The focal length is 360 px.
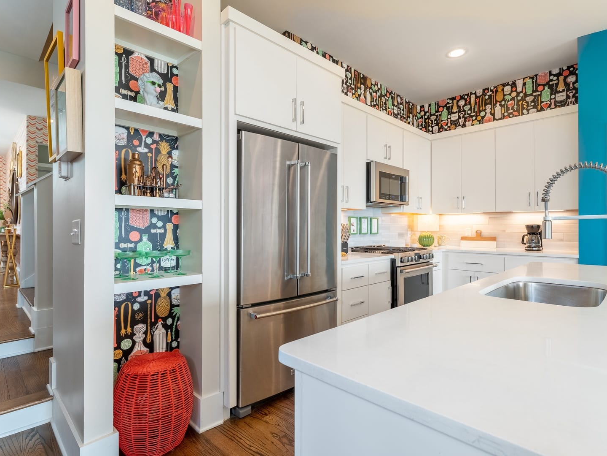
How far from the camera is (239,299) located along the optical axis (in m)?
2.19

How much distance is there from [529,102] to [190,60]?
3750mm

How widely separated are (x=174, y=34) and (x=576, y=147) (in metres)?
3.78

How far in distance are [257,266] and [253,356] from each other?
1.82ft

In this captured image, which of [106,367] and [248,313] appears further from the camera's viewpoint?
[248,313]

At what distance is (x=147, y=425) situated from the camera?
1.80 m

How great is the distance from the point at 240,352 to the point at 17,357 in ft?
6.47

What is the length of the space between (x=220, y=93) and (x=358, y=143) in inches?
67.2

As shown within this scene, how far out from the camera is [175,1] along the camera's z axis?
2.11 metres

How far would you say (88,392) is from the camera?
1.69 metres

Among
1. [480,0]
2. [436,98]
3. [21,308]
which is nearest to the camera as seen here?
[480,0]

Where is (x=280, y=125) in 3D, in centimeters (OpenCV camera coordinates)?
(-15, -69, 242)

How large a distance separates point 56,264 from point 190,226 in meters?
0.83

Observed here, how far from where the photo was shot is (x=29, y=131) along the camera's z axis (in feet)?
15.8

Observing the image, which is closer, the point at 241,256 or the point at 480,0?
the point at 241,256

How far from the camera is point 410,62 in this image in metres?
3.71

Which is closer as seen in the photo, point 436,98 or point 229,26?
point 229,26

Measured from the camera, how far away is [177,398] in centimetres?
186

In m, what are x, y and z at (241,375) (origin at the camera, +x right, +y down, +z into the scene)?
(-0.37, 0.88, 2.18)

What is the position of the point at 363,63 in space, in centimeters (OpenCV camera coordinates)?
(64, -173, 379)

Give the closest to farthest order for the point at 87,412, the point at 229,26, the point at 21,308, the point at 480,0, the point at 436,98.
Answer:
the point at 87,412
the point at 229,26
the point at 480,0
the point at 21,308
the point at 436,98

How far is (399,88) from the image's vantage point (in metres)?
4.42

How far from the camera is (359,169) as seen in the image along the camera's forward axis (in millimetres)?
3554
